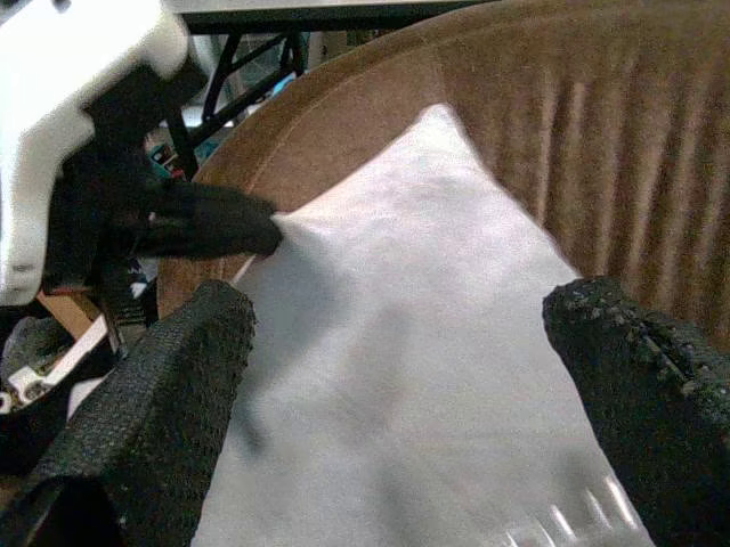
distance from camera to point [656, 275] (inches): 18.2
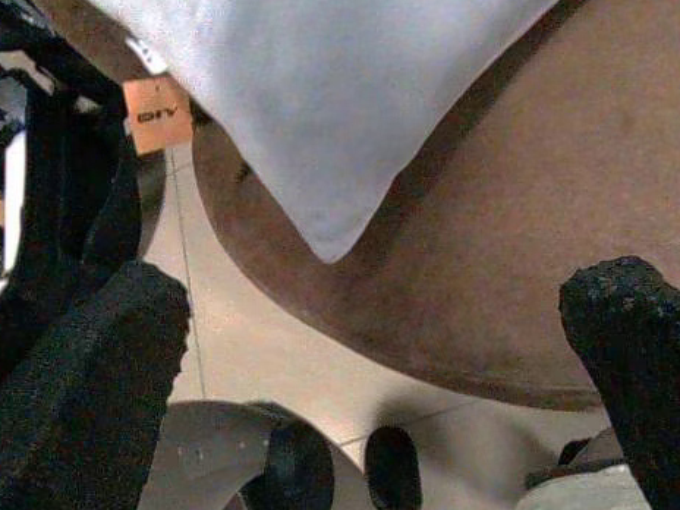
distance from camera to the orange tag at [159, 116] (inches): 16.0
